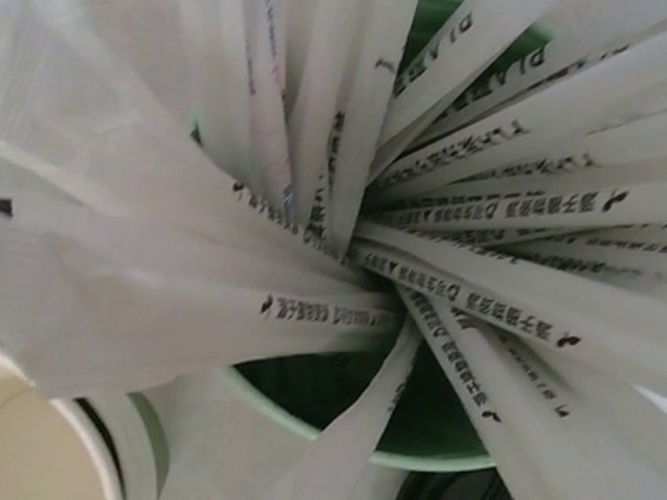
nearer item, the spot at pixel x=586, y=300 vs the spot at pixel x=88, y=300:
The spot at pixel x=88, y=300
the spot at pixel x=12, y=214 range from camera:
7.9 centimeters
the spot at pixel x=34, y=51 distance from lens:
8.3 centimeters
the spot at pixel x=58, y=295 z-depth:
8.2 centimeters
